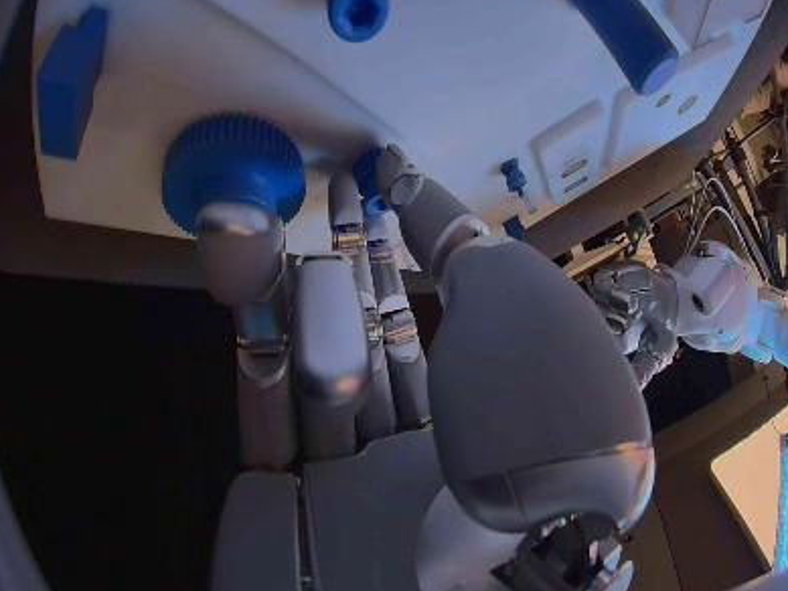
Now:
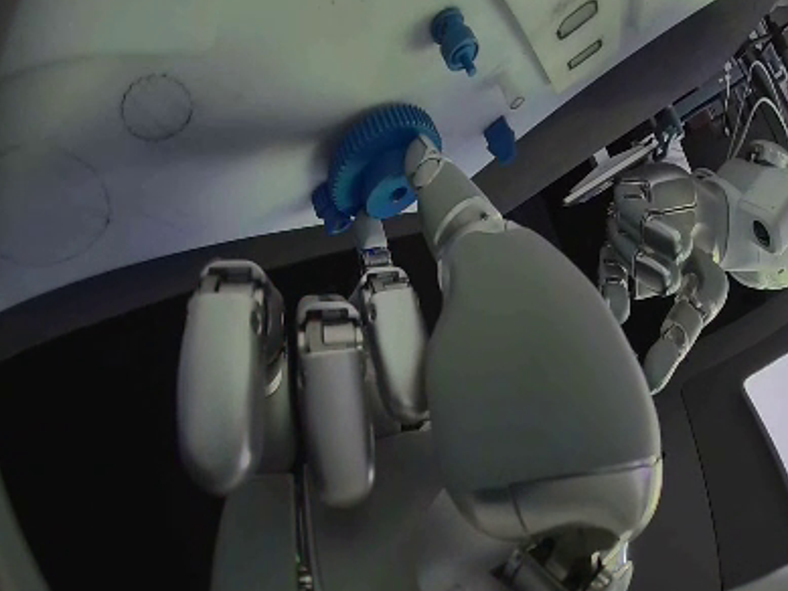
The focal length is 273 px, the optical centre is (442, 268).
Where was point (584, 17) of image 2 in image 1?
[578, 166]
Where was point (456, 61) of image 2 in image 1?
[514, 188]
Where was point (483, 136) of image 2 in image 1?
[502, 226]
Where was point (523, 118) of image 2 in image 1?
[532, 219]
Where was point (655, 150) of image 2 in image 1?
[626, 248]
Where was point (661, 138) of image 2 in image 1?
[632, 237]
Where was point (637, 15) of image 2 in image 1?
[610, 160]
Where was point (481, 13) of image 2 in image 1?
[526, 162]
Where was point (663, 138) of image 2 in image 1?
[634, 237]
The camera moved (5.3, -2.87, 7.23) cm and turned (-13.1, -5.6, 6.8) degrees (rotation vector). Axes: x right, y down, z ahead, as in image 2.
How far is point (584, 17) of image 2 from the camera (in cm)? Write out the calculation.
In image 1: (578, 166)
Lens distortion: too large to triangulate
Depth: about 10.0 cm
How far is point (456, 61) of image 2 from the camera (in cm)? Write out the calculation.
In image 1: (514, 188)
Lens distortion: too large to triangulate
Depth: about 8.9 cm
